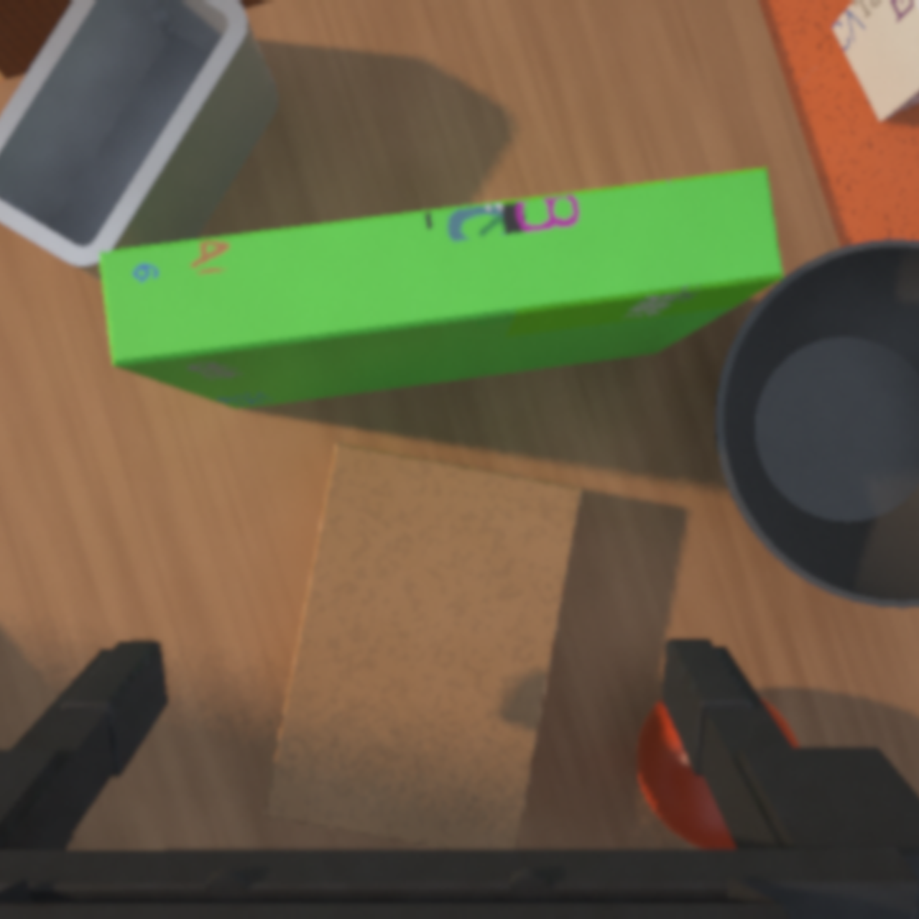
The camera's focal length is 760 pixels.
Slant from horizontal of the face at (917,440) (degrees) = 0
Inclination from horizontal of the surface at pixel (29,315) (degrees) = 0
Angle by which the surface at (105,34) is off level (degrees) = 90
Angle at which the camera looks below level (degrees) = 88
